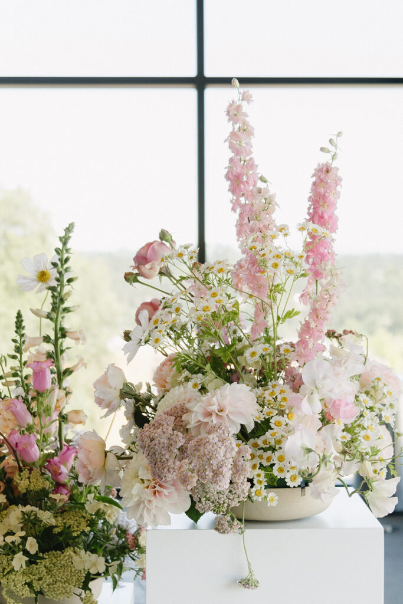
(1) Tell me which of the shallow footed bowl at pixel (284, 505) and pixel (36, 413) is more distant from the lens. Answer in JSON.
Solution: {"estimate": "pixel (36, 413)"}
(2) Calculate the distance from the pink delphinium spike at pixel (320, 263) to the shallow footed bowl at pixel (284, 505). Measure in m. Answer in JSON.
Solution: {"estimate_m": 0.37}
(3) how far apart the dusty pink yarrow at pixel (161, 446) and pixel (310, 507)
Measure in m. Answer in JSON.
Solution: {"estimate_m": 0.28}
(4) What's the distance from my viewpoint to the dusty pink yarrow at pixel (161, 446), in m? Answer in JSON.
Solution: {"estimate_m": 1.35}
